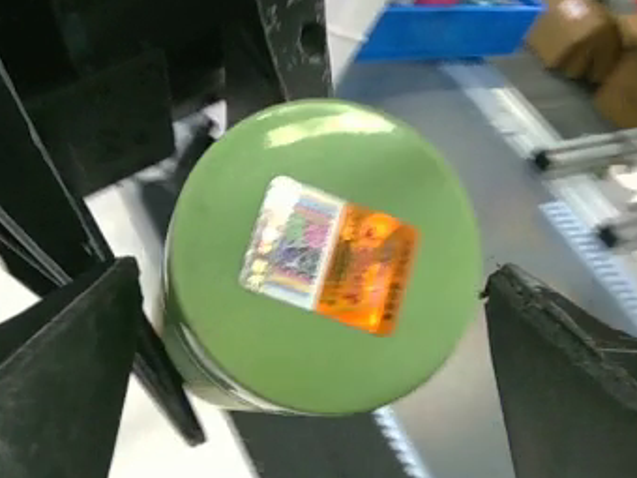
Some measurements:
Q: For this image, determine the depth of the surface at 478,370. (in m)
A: 0.677 m
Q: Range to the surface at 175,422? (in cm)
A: 17.9 cm
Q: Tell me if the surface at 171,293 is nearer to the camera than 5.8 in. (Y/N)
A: Y
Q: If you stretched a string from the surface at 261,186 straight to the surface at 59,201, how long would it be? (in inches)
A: 2.5 in
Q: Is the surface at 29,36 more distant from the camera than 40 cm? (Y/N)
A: N
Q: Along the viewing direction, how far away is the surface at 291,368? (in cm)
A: 10.9 cm
